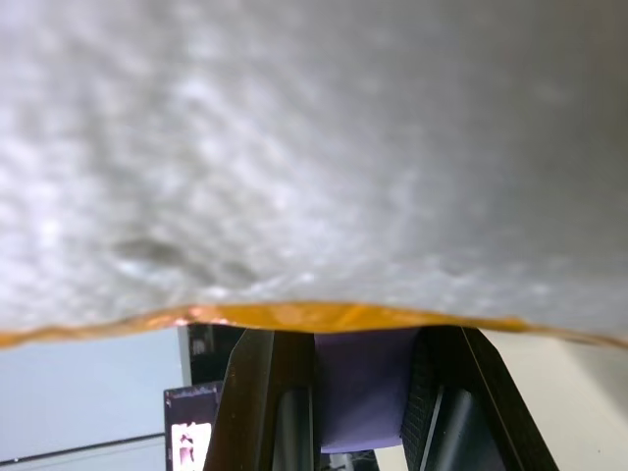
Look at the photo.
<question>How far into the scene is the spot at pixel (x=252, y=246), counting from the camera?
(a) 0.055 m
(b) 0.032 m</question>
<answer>(a)</answer>
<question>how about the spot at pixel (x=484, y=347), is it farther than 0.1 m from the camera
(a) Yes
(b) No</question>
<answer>(b)</answer>
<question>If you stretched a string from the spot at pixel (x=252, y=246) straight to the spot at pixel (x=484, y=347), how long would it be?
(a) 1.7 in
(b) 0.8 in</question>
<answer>(a)</answer>
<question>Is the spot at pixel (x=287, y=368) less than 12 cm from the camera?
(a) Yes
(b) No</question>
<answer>(a)</answer>
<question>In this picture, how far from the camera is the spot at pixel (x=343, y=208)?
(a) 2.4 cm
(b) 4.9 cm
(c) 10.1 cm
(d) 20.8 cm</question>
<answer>(b)</answer>
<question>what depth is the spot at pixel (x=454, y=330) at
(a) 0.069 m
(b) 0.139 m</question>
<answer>(a)</answer>
